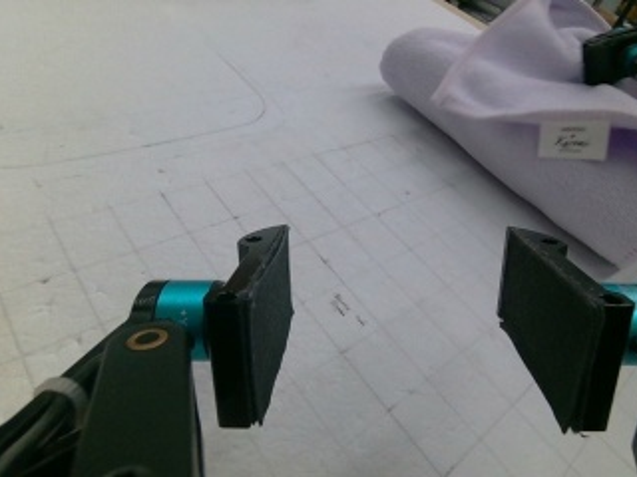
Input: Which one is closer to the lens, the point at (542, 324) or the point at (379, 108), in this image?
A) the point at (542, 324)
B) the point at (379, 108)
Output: A) the point at (542, 324)
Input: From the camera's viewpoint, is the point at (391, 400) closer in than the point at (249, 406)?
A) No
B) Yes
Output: A) No
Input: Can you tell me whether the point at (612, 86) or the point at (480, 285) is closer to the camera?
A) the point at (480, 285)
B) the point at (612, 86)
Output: A) the point at (480, 285)
